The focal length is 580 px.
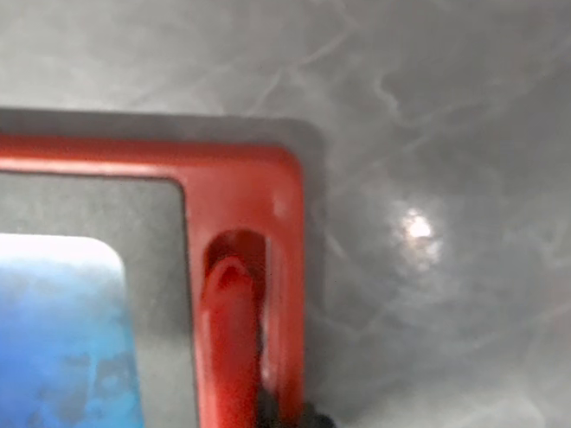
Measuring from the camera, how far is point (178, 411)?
0.306ft

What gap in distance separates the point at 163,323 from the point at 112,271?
10 mm

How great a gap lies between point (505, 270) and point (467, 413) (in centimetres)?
2.6

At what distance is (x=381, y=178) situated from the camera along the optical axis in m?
0.073

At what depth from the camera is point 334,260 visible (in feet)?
0.265

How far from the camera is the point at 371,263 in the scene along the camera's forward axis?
81mm

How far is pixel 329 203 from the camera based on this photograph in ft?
0.247

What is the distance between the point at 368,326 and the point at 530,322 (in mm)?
23

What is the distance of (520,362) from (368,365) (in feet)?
0.074

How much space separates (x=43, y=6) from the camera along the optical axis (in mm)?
60

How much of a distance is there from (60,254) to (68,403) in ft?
0.086

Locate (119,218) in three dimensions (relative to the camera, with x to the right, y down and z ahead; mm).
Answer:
(-22, 0, 75)

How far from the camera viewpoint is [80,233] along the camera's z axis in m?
0.077

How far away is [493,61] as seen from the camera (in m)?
0.068

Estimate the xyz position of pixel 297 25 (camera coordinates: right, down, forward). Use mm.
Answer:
(1, -20, 64)

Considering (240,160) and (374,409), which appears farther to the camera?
(374,409)

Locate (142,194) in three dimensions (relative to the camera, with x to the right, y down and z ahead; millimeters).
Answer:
(-18, -3, 73)

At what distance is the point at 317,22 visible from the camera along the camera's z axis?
6.4cm
